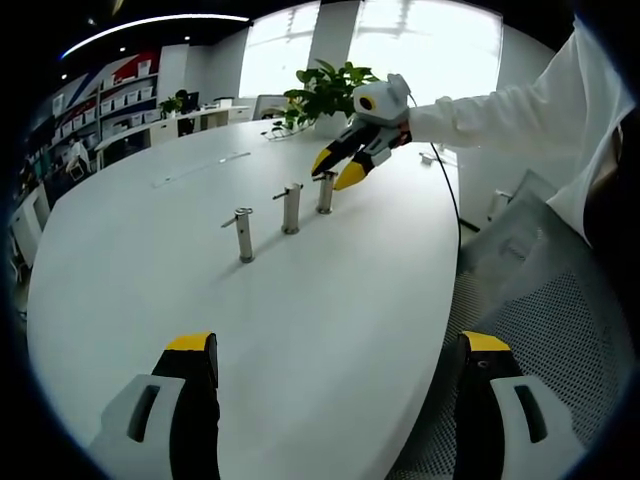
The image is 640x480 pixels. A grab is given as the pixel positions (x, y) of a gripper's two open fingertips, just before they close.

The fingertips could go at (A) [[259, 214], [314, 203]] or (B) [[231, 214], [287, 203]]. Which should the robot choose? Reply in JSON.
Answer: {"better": "A", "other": "finger_hits_object"}

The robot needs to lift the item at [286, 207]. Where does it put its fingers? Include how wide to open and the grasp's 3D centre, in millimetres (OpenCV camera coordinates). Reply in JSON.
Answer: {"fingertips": [[280, 198], [303, 218]], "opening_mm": 55, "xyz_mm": [-55, -46, 264]}

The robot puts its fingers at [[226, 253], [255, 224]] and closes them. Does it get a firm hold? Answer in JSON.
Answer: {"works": true}

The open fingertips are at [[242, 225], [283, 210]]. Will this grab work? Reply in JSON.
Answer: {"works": false, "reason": "finger_hits_object"}

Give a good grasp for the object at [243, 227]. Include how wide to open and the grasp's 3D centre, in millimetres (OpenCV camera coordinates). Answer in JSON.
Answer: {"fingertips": [[223, 236], [261, 235]], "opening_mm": 43, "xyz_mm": [-97, -8, 210]}

